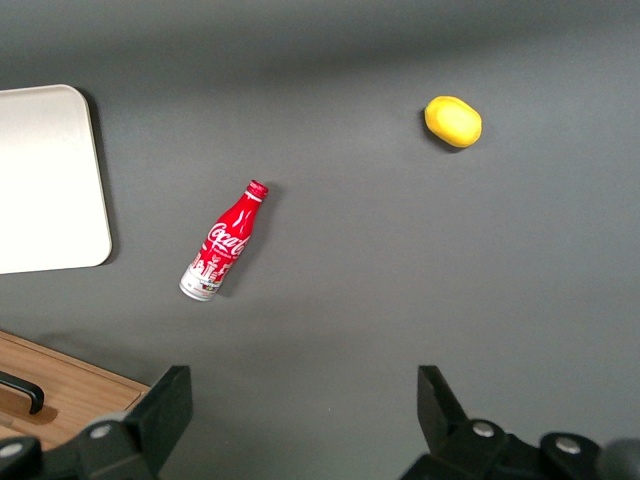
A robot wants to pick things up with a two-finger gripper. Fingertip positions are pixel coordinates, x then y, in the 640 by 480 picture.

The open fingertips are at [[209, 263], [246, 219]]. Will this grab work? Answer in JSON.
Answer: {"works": false, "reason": "too_narrow"}

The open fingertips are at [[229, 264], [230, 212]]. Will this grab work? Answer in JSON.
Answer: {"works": false, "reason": "too_narrow"}

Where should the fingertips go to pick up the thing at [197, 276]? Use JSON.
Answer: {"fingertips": [[208, 226], [249, 252]]}

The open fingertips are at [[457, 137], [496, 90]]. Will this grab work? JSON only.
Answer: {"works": false, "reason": "finger_hits_object"}

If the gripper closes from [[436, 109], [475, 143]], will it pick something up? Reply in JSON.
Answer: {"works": false, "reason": "finger_hits_object"}

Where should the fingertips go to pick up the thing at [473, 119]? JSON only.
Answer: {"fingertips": [[435, 145], [466, 99]]}

